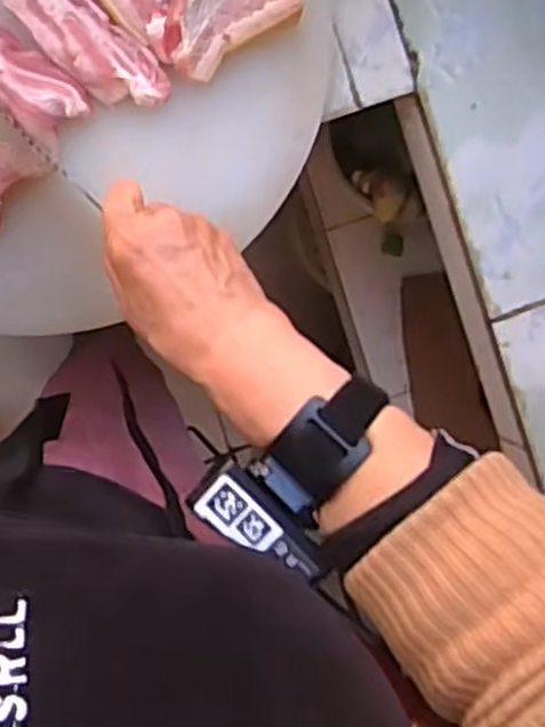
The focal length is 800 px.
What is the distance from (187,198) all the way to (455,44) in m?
0.242

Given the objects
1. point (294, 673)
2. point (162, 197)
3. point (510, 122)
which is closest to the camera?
point (294, 673)

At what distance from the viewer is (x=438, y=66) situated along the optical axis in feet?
2.012

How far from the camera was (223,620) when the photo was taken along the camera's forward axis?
275 mm

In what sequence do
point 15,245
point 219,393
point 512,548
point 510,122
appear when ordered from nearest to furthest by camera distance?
1. point 512,548
2. point 219,393
3. point 15,245
4. point 510,122

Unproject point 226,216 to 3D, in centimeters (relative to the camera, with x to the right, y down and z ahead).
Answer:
(-3.3, -10.6, 57.3)

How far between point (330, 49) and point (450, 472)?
33.8 centimetres

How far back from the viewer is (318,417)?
1.270ft

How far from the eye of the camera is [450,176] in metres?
0.627

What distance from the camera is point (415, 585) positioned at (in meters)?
0.364

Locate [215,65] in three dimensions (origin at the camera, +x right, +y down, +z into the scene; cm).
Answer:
(-3.7, -20.0, 51.5)

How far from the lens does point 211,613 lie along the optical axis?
0.276 m

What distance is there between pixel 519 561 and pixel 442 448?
0.057m

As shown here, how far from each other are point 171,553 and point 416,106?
441 millimetres

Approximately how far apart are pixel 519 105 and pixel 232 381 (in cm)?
38.0

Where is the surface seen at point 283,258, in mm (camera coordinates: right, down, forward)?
(16, -161, 1224)

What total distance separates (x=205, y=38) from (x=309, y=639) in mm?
383

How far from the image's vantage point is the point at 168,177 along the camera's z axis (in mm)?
571

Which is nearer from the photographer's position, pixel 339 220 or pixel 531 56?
pixel 531 56

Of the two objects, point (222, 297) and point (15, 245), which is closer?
point (222, 297)

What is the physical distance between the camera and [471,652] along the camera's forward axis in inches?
13.82

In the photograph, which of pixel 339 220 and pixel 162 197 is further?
pixel 339 220

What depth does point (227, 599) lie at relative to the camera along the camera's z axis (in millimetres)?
284
